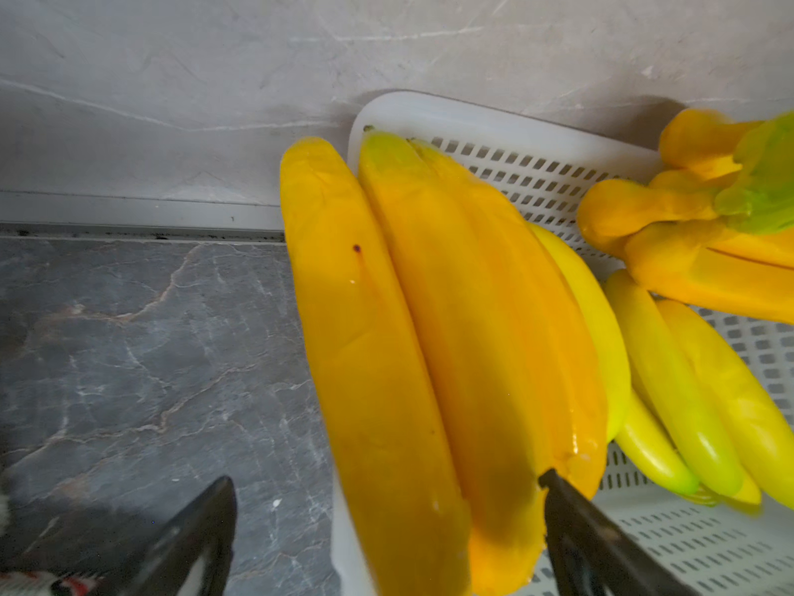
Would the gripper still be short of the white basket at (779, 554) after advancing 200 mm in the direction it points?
No

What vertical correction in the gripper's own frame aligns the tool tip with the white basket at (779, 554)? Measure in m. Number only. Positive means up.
-0.162

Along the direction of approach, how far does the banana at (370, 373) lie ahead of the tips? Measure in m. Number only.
0.011

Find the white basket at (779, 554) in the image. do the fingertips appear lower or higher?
Higher

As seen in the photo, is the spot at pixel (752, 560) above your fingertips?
No

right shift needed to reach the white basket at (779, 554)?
Yes

